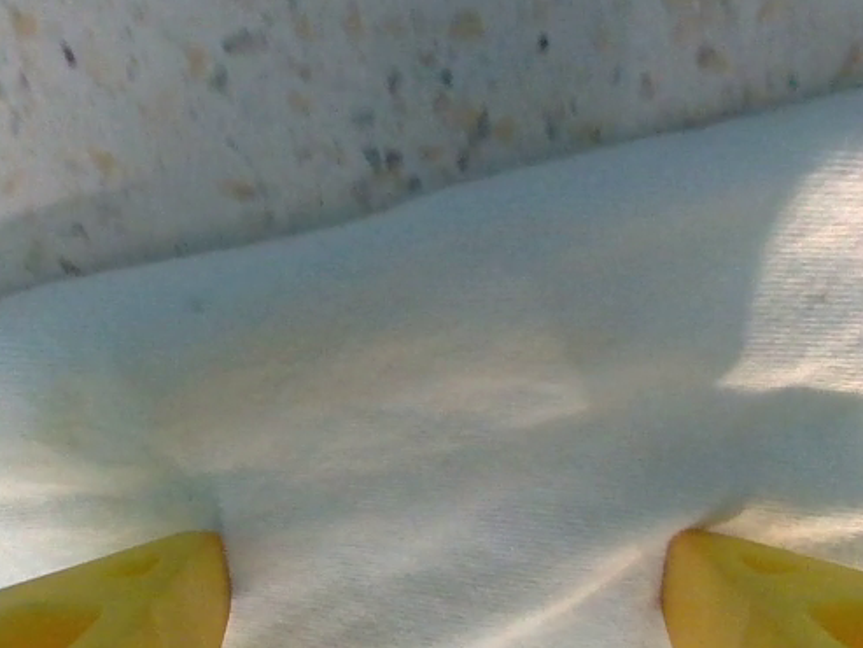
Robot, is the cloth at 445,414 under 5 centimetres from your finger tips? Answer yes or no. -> Yes.
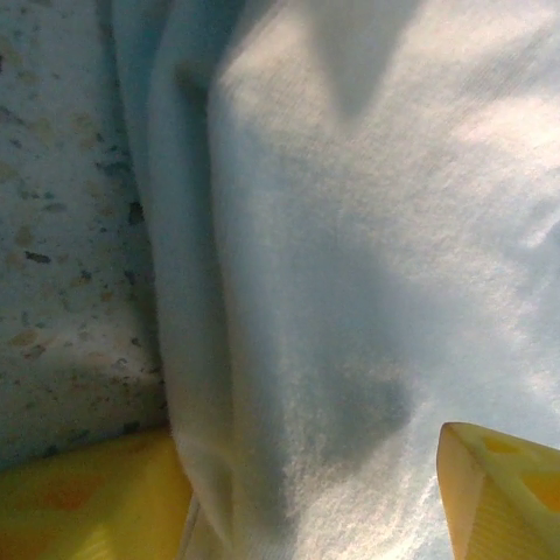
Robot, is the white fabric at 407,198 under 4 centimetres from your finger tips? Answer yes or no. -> No.
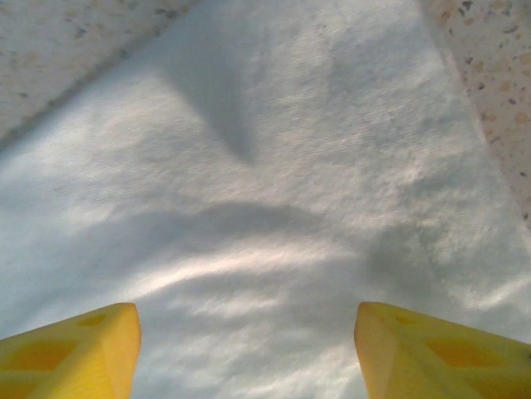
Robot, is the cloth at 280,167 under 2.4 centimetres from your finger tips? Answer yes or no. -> No.
